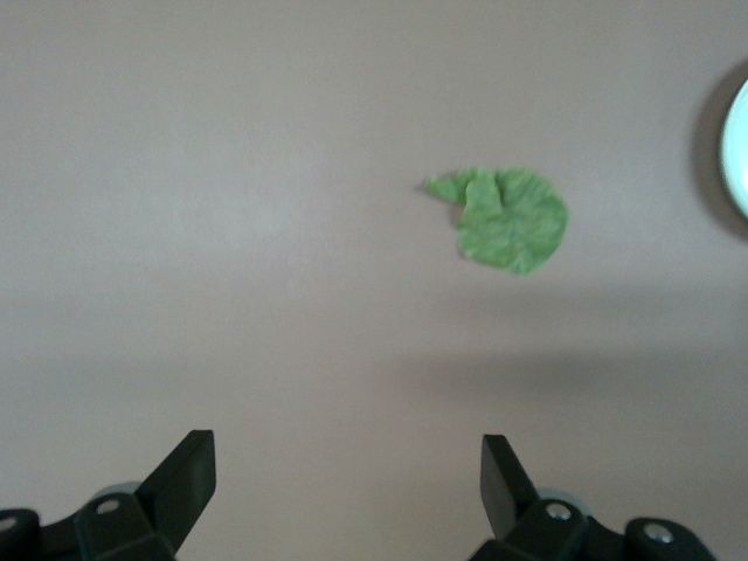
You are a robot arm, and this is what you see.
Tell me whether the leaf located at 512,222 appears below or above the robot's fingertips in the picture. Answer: above
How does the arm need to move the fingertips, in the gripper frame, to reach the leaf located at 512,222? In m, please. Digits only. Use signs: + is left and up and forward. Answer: [-0.145, 0.100, 0.302]
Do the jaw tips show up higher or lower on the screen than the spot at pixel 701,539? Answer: higher
